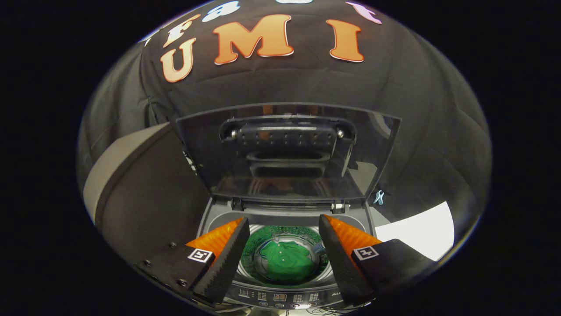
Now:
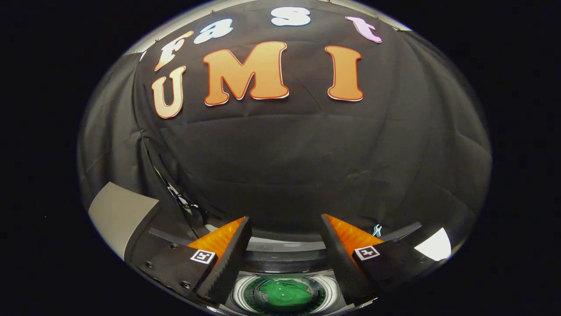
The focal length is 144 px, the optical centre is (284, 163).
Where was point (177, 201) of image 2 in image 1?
[183, 160]
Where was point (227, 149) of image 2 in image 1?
[234, 102]
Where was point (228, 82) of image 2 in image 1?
[237, 45]
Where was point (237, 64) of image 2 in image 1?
[245, 32]
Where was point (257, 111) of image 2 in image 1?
[263, 66]
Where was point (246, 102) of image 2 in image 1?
[254, 59]
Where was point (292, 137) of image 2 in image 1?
[297, 88]
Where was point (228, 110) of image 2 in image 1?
[236, 67]
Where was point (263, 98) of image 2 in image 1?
[269, 55]
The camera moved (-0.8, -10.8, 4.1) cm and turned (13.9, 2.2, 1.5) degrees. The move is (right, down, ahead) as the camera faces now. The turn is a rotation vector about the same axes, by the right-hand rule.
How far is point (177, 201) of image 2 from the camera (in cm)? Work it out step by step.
In image 1: (183, 160)
Lens distortion: too large to triangulate
Estimated depth ≈ 93.5 cm
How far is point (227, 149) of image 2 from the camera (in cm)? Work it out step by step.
In image 1: (234, 102)
Lens distortion: too large to triangulate
Estimated depth ≈ 65.4 cm
